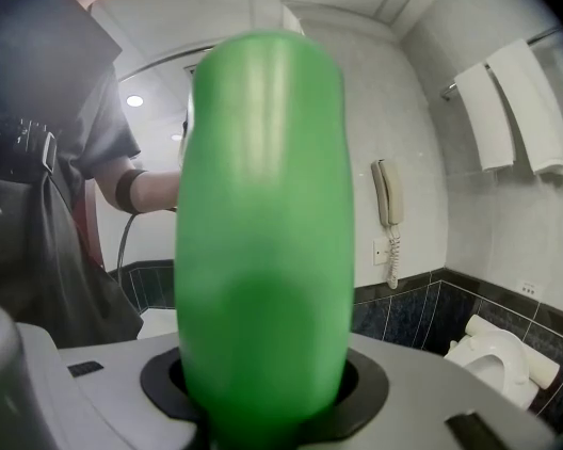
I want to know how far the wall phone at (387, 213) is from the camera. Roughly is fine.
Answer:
0.48 m
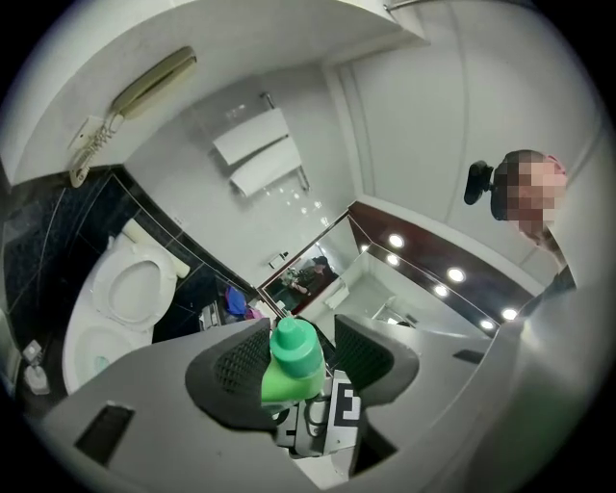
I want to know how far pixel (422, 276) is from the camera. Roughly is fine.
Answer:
0.98 m
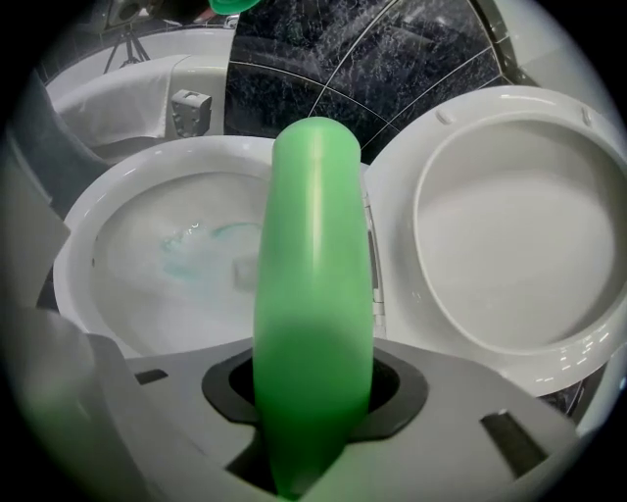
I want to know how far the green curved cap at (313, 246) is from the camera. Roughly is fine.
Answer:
0.06 m
